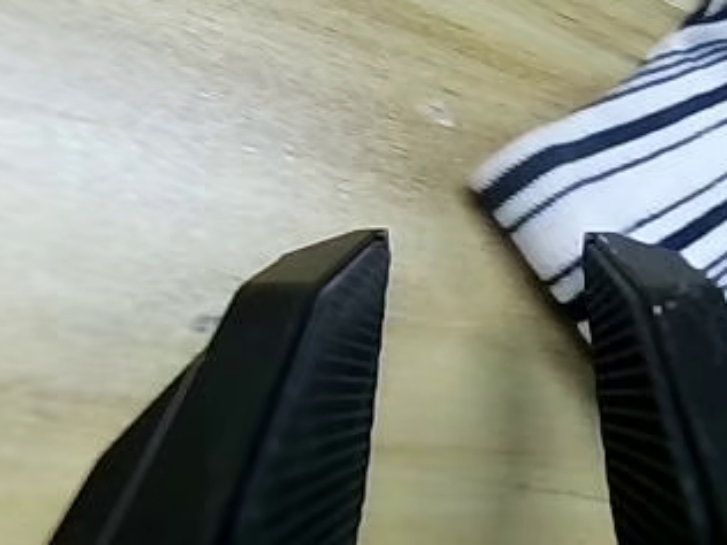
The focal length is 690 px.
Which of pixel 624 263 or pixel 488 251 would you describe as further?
pixel 488 251

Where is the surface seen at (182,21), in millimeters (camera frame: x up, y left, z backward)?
(39, 27, -113)

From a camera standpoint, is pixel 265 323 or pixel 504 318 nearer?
pixel 265 323

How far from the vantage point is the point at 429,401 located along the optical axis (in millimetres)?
116

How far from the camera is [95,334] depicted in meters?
0.104

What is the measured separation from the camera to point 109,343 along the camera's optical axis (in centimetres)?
10.4

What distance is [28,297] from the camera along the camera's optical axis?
102mm

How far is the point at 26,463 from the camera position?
100mm

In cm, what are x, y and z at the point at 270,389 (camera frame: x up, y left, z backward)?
(-1.0, 0.8, -6.6)

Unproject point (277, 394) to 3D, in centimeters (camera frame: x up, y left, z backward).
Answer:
(-1.1, 0.7, -6.6)

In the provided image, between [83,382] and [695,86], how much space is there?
121 millimetres

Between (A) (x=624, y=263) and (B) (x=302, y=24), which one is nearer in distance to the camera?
(A) (x=624, y=263)

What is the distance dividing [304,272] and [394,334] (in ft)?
0.114

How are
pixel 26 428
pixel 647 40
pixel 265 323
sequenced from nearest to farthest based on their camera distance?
1. pixel 265 323
2. pixel 26 428
3. pixel 647 40

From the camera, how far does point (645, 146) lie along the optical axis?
0.419 ft

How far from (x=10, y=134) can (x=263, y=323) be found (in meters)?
0.053

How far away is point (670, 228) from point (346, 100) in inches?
2.57

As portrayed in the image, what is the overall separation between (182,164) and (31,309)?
27mm

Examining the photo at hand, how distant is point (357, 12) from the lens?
0.401 ft

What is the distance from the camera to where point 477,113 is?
126 mm

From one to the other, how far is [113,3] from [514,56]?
68mm

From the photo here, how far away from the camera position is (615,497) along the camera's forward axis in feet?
0.272

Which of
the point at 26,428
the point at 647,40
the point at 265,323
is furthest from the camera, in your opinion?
the point at 647,40
